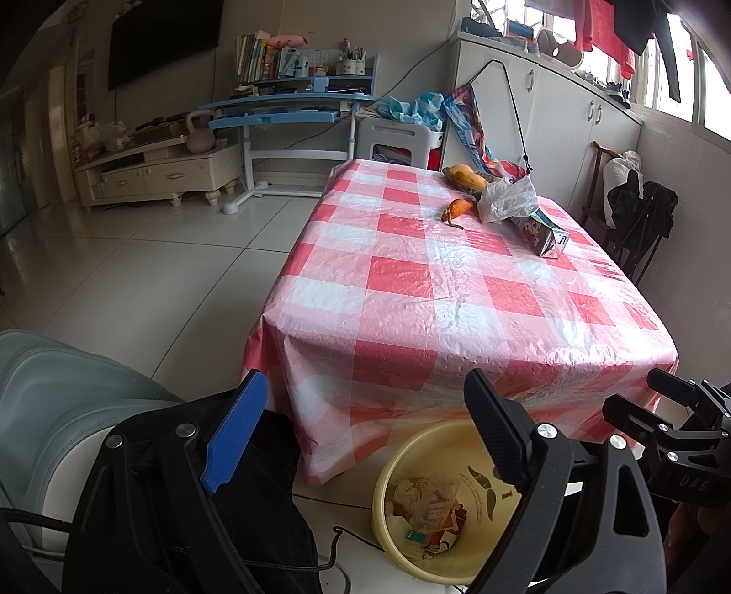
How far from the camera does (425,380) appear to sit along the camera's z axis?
0.660 feet

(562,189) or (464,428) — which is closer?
(464,428)

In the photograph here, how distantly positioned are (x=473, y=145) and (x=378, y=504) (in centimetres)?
133.2

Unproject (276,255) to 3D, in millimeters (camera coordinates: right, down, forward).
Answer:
(-329, -156, 1018)

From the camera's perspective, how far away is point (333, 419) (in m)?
0.262

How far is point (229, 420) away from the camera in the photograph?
7.7cm

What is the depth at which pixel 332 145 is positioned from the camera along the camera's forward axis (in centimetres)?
137.5

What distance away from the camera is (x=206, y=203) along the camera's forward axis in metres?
1.376

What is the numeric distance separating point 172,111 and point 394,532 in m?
2.329

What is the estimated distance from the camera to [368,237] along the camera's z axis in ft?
0.966

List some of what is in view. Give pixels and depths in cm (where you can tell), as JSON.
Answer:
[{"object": "drink carton", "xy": [541, 234], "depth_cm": 30.5}, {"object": "crumpled white plastic bag", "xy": [504, 200], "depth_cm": 35.6}, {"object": "blue desk", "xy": [293, 114], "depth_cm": 87.6}, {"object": "grey-green seat", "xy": [49, 411]}, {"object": "carrot", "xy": [457, 210], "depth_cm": 35.3}, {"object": "yellow bin", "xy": [437, 497], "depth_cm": 39.6}]

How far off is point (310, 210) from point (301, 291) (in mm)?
1228

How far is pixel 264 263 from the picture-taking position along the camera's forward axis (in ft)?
3.203

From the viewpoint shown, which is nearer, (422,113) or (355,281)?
(355,281)

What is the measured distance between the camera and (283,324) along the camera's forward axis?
0.622 ft

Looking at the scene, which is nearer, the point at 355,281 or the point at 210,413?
the point at 210,413

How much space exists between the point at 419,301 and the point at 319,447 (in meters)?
0.180

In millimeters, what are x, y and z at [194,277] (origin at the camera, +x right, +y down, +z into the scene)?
(-608, -70, 878)
